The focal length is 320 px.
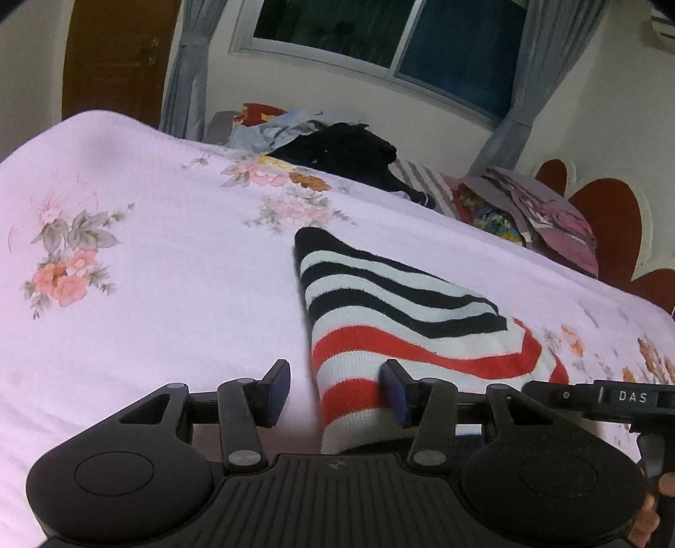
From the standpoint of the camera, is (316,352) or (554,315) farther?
(554,315)

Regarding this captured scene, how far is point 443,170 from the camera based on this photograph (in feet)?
5.801

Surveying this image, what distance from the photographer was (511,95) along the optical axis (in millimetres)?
1430

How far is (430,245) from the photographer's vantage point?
40.0cm

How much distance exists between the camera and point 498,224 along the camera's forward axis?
3.743 ft

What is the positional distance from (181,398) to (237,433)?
0.027m

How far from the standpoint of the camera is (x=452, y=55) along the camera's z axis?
1344mm

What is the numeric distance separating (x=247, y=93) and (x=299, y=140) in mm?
750

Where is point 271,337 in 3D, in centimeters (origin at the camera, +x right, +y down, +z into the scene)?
(-4.8, 3.3, 22.2)

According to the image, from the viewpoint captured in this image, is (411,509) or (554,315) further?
(554,315)

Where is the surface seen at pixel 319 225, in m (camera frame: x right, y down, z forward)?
(-0.020, -0.074, 0.347)

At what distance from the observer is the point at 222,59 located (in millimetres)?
1259

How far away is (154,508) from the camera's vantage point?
4.0cm

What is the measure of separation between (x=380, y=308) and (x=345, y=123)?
1.193m

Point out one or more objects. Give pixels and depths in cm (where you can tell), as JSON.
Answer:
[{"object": "red scalloped headboard", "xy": [612, 219]}, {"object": "pink flowered bedsheet", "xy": [148, 295], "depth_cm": 20.5}, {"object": "wooden door", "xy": [110, 59]}, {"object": "folded knit garment", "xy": [401, 312], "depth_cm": 21.9}]

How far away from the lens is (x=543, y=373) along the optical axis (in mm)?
212

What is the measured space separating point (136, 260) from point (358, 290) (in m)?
0.182
